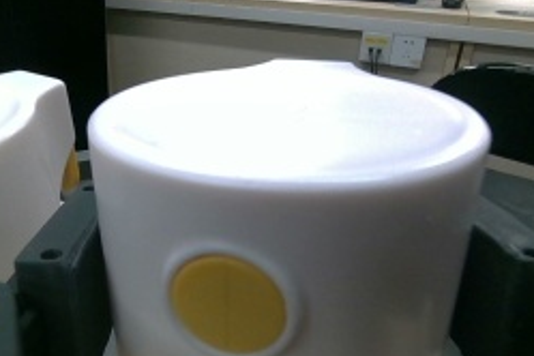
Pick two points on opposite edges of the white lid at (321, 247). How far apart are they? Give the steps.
Real span: about 5.4 cm
Opposite edges: (106, 247), (464, 247)
Apparent span = 464 - 106 = 358 px
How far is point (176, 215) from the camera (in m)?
0.061
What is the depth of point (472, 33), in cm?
121.3
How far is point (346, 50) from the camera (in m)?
1.375
